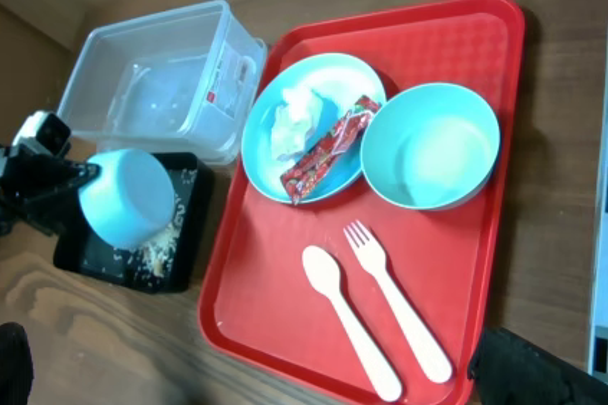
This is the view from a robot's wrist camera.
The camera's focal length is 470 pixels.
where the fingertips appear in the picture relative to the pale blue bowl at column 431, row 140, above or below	Below
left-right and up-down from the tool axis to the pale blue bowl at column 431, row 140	Right 0.172m, down 0.084m
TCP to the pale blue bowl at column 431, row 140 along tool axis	0.357m
